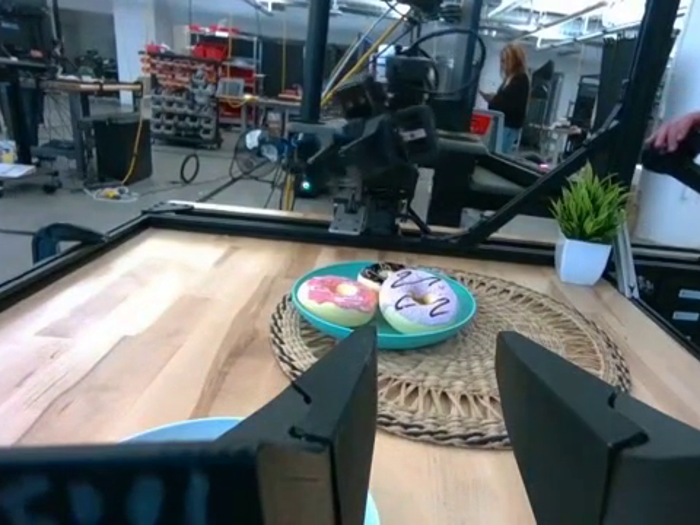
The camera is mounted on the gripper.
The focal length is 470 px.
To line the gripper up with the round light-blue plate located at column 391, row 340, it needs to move 1.9 cm left.
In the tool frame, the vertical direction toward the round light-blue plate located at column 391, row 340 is down.
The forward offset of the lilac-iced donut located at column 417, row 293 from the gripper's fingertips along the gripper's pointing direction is 32.2 cm.
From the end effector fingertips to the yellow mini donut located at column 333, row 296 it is 34.8 cm.
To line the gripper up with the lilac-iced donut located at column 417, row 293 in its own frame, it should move 0.4 cm right and 12.1 cm down.
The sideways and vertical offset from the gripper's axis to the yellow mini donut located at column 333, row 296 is 7.6 cm left and 12.2 cm down.
